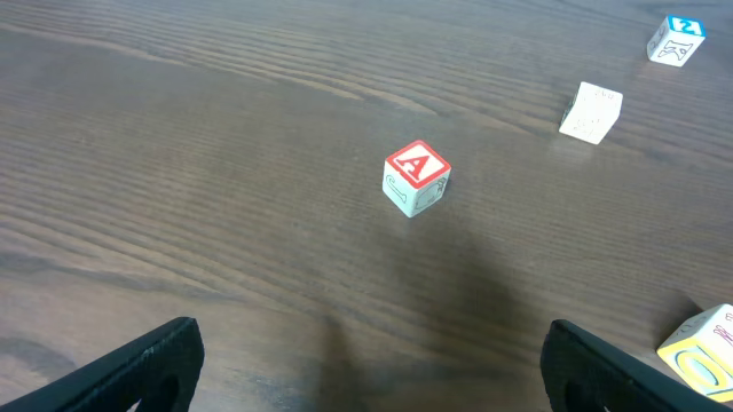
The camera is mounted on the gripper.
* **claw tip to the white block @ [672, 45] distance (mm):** 406
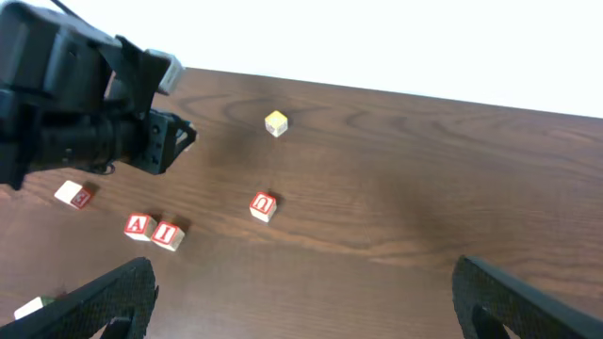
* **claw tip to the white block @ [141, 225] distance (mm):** 425
